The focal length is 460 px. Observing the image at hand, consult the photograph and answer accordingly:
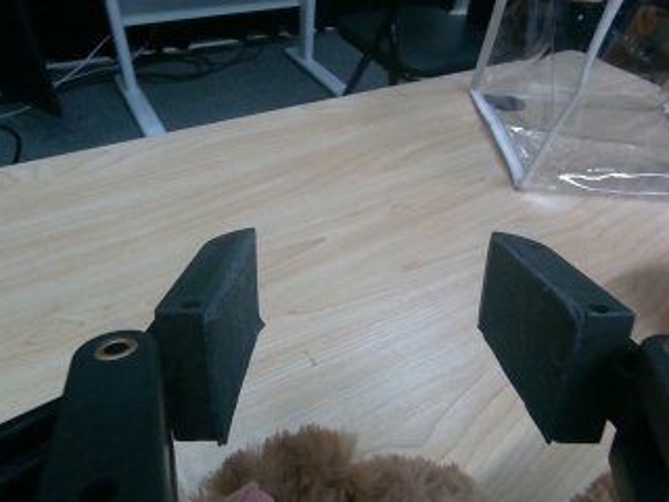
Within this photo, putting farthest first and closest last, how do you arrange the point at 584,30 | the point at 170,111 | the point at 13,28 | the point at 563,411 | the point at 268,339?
the point at 170,111 → the point at 13,28 → the point at 584,30 → the point at 268,339 → the point at 563,411

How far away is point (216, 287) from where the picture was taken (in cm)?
8.0

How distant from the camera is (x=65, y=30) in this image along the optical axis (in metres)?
1.720

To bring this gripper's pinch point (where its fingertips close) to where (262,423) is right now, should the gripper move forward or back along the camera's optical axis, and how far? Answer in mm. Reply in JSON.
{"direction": "forward", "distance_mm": 127}

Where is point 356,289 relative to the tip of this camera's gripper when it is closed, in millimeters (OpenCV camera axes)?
(7, 19, 200)

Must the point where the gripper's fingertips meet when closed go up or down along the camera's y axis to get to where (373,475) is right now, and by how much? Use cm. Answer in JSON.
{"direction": "down", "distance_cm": 5.9}

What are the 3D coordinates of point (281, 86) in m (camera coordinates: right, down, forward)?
(-0.219, -0.673, 1.860)

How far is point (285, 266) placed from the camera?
1.060 ft

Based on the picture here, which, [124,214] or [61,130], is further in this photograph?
[61,130]

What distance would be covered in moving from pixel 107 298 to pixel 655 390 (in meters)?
0.299

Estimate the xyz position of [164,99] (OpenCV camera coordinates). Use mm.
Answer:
(-647, -575, 1714)

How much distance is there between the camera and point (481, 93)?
0.540 meters

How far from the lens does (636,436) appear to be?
67 mm

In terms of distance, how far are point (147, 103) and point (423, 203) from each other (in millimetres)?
1518

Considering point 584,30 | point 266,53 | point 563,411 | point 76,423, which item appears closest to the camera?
point 76,423

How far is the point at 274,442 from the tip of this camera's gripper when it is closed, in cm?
6.5

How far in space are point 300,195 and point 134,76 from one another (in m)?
1.771

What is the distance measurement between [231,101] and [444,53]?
932mm

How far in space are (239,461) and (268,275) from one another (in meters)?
0.184

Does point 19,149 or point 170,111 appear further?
point 170,111

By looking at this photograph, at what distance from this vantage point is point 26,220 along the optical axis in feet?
1.099

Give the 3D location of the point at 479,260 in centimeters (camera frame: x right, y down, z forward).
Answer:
(11.0, 0.7, 34.4)

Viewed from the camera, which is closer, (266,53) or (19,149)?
(19,149)

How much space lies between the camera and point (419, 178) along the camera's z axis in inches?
16.35

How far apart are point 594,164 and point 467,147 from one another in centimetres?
12.8

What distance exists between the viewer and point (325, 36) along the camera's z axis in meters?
2.245

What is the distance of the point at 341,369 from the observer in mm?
268
